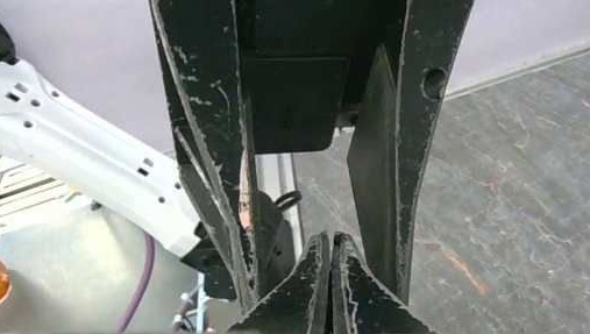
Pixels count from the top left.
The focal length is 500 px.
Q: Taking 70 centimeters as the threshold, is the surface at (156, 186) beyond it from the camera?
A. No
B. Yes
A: A
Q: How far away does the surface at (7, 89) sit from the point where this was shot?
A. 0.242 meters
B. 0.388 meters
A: B
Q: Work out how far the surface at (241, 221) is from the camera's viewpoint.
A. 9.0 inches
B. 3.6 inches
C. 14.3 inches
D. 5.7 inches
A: D
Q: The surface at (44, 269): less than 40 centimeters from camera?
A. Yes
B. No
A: B
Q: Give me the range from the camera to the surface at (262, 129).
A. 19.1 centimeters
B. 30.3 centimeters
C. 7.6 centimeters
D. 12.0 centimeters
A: A
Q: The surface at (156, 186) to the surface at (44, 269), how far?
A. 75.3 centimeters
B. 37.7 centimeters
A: B
